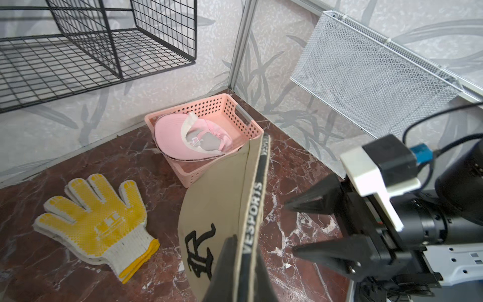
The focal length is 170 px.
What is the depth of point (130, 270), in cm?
31.9
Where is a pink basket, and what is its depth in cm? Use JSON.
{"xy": [227, 104], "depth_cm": 63.2}
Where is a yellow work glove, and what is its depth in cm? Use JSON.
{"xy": [96, 220], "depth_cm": 34.6}
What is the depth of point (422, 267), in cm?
33.9
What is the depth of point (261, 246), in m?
0.423
